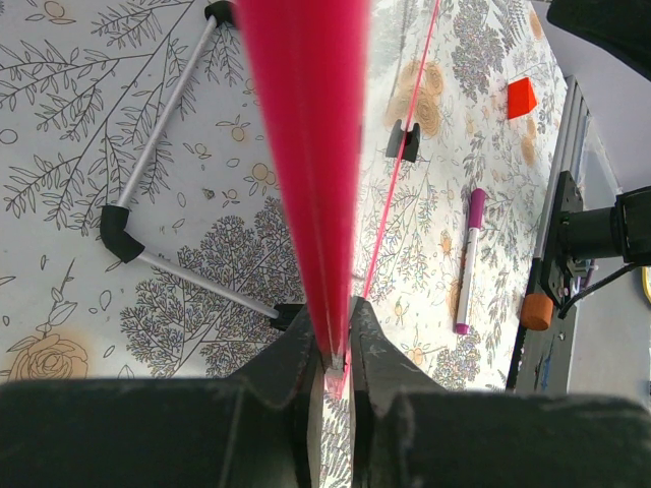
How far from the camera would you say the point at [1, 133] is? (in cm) The camera is 17.3 cm from the point at [1, 133].
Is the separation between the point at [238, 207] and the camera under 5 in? No
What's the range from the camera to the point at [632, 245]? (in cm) Somewhere near 47.4 cm.
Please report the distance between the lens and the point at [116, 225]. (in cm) 19.7 cm.
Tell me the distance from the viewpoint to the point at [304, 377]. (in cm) Around 8.0 cm.
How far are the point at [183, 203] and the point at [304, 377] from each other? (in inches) Close to 6.4 in.
